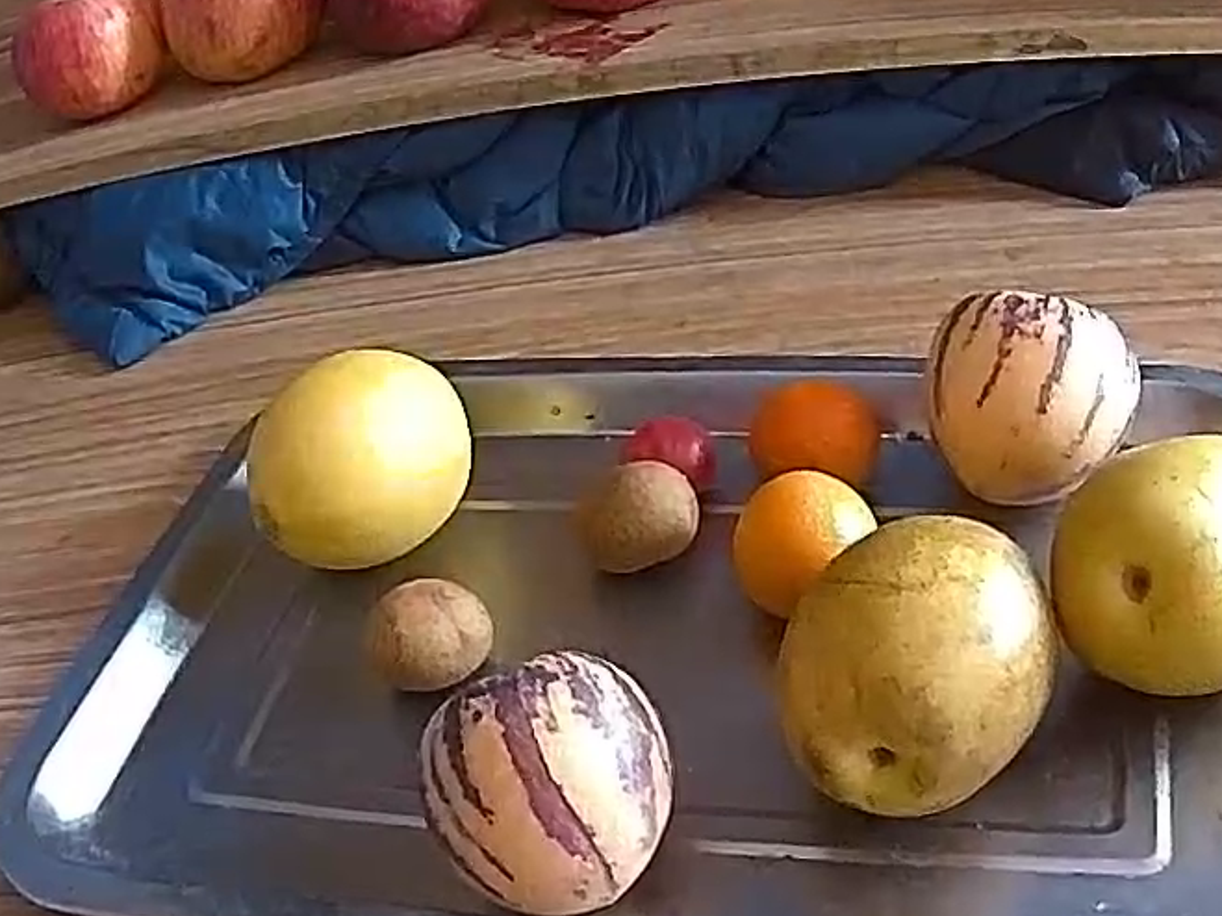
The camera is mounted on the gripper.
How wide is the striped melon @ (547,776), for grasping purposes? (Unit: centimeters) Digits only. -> 4.5
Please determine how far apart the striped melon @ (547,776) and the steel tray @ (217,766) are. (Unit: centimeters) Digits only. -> 11.6
